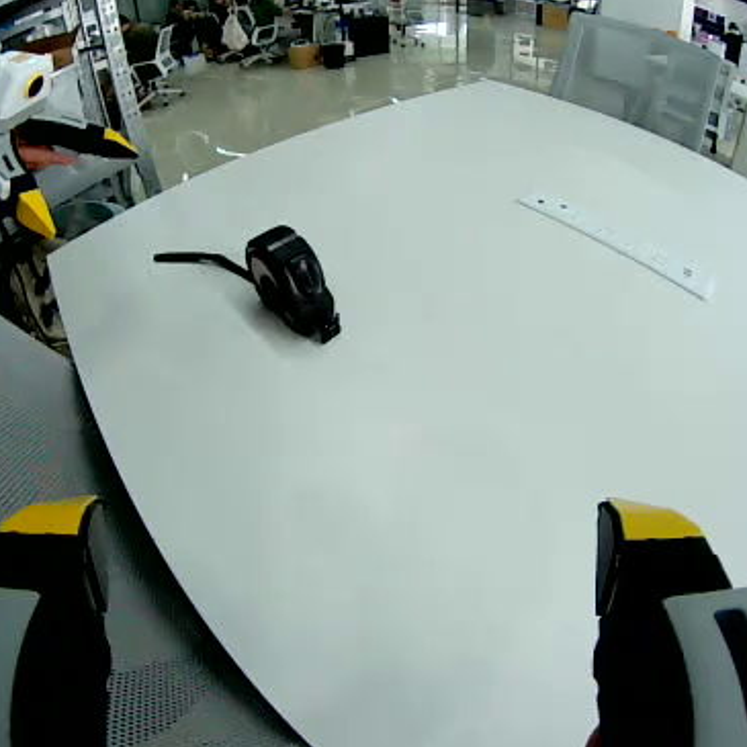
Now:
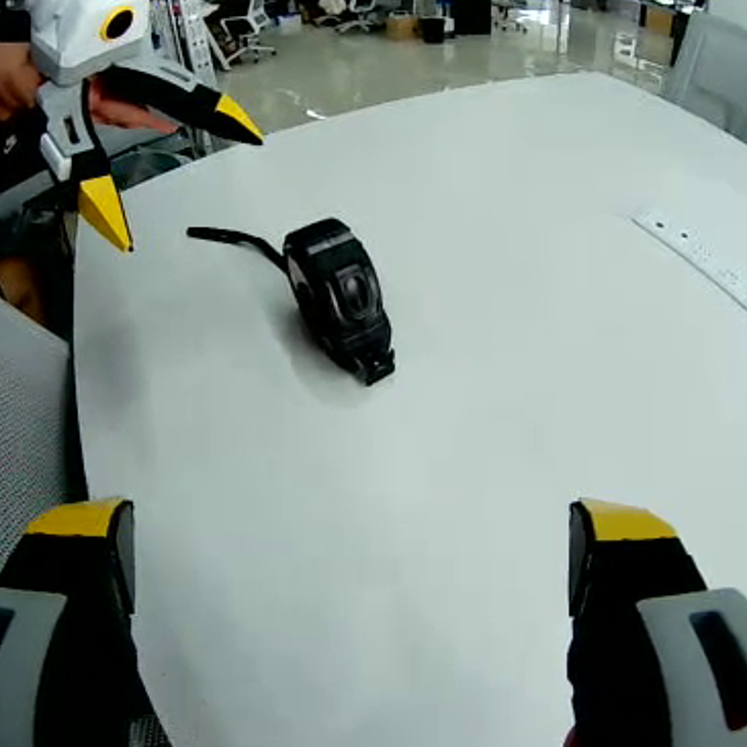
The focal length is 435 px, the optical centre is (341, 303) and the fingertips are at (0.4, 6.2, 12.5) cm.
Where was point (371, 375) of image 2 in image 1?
[324, 336]
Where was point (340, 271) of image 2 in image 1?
[294, 259]
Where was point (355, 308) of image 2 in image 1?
[307, 284]
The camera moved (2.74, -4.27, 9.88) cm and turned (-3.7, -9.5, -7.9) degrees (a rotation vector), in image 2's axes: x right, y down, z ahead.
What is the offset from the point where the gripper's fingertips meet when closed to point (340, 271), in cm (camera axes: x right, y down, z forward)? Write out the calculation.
In image 1: (294, 259)
Lens distortion: small
With the camera's turn undone = (294, 259) rotated by (3.7, 9.5, 7.9) degrees = (375, 229)
Disparity in y = 229 - 271 = -42 px
Pixels from centre = 229 - 303 = -74 px
Depth = (focal length * move down - pixels from centre * move ahead) / disparity = (435 * (-4.27) - (-74) * 9.88) / (-42) = (-1857.45 - (-731.12)) / (-42) = -1126.33 / (-42) = 26.8 cm
Right of the camera = (x - centre x) * depth / focal length = (340 - 341) * 26.8 / 435 = -0.1 cm
Down from the camera = (y - centre y) * depth / focal length = (271 - 303) * 26.8 / 435 = -2.0 cm
From the fingertips = (right, down, depth) - fingertips = (-0.1, -2.0, 26.8) - (0.4, 6.2, 12.5) = (-0.5, -8.2, 14.3) cm
If I closed now, would that point be between the fingertips? no
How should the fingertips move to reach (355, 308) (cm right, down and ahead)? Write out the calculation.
In image 1: (307, 284)
Lens distortion: small
With the camera's turn undone = (307, 284) rotated by (3.7, 9.5, 7.9) degrees = (384, 256)
Disparity in y = 256 - 308 = -52 px
Pixels from centre = 256 - 303 = -47 px
Depth = (focal length * move down - pixels from centre * move ahead) / disparity = (435 * (-4.27) - (-47) * 9.88) / (-52) = (-1857.45 - (-464.36)) / (-52) = -1393.09 / (-52) = 26.8 cm
Right of the camera = (x - centre x) * depth / focal length = (355 - 341) * 26.8 / 435 = 0.9 cm
Down from the camera = (y - centre y) * depth / focal length = (308 - 303) * 26.8 / 435 = 0.3 cm
From the fingertips = (right, down, depth) - fingertips = (0.9, 0.3, 26.8) - (0.4, 6.2, 12.5) = (0.5, -5.9, 14.3) cm
If I closed now, would that point be between the fingertips? no
